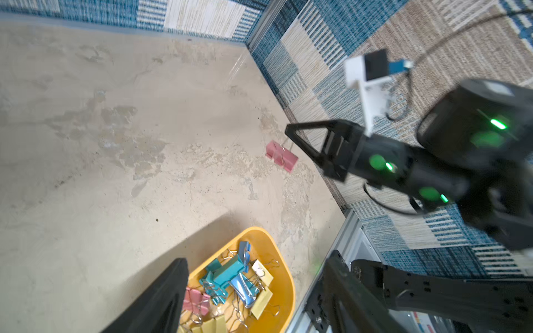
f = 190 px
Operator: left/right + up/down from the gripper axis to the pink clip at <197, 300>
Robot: The gripper should go 9.8 cm left and 23.5 cm down.
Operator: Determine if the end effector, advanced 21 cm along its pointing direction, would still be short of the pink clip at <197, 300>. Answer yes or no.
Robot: No.
